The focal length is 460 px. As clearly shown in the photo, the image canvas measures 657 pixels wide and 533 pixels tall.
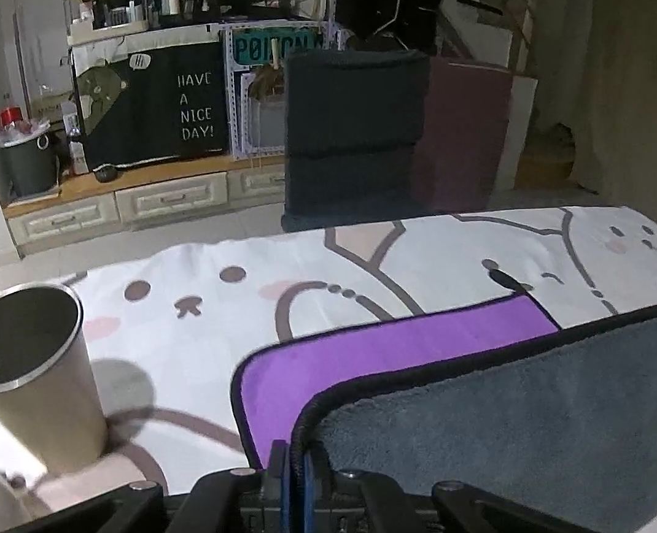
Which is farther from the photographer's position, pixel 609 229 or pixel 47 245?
pixel 47 245

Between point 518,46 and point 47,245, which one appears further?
point 518,46

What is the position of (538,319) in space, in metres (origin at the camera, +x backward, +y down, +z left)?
(-0.389, 0.043, -0.194)

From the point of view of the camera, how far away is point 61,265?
1694 millimetres

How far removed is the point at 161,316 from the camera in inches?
14.36

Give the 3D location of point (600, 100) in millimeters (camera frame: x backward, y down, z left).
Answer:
(-2458, -1147, -1745)

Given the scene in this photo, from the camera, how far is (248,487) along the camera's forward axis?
0.10 metres

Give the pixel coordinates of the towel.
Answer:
(396, 363)

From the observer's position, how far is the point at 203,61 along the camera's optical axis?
169.9 cm

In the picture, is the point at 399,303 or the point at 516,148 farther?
the point at 516,148

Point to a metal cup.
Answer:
(34, 370)

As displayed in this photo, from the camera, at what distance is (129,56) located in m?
1.58

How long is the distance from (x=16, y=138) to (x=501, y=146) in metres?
2.25

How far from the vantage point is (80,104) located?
161.1 cm

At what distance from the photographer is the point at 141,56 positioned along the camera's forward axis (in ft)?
5.25

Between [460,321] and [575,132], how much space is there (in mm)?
2981

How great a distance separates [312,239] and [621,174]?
2.78m

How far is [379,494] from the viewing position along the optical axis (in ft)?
0.30

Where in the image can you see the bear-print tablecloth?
(188, 297)

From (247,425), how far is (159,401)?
6.8 cm
